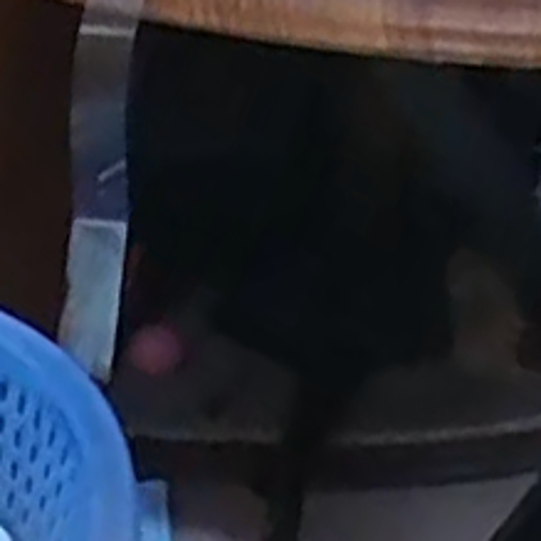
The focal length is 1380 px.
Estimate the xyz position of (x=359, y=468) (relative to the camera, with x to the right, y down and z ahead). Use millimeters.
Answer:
(86, 191, 1364)

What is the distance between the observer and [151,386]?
142.0cm

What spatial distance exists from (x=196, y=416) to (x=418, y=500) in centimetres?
25.4

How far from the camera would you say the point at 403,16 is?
394 mm

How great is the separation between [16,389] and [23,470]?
1.05 inches

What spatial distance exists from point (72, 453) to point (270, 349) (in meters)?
0.907

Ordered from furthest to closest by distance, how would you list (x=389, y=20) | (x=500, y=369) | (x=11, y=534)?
1. (x=500, y=369)
2. (x=11, y=534)
3. (x=389, y=20)

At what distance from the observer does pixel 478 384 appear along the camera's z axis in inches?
49.59

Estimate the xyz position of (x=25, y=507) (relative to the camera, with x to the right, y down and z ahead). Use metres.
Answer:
(-0.081, 0.078, 0.463)

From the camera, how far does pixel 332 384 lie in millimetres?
1340

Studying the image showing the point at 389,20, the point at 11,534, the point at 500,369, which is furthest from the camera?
the point at 500,369

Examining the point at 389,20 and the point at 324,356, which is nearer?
the point at 389,20

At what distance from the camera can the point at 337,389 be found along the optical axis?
52.93 inches

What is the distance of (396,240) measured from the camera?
1.170 metres

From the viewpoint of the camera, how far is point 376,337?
4.163 feet

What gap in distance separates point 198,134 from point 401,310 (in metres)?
0.237

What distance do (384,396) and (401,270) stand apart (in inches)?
6.59

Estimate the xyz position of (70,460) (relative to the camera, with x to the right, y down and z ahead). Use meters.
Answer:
(-0.061, 0.058, 0.428)

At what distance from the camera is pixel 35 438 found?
1.491 ft

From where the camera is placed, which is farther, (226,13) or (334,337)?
(334,337)

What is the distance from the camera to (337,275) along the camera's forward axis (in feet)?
4.062

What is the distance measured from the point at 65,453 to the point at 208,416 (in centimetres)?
98.8

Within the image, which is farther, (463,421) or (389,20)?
(463,421)
